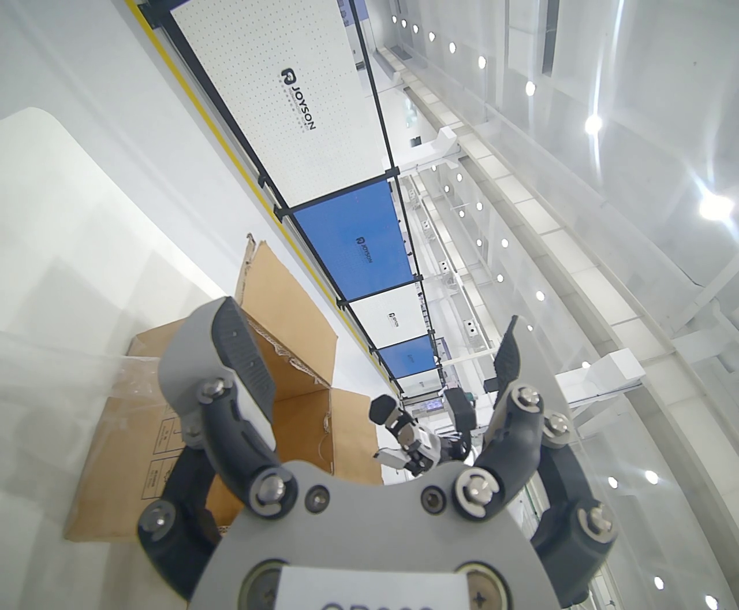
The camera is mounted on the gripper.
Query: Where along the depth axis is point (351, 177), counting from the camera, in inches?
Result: Maybe 91.6 in.
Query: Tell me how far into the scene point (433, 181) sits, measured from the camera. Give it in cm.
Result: 752.0 cm.
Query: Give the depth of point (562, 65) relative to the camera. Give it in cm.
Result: 379.6 cm, roughly.
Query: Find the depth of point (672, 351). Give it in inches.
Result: 140.4 in, roughly.
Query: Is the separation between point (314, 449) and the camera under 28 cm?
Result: no
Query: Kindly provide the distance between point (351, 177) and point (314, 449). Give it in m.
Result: It comes to 2.275 m.
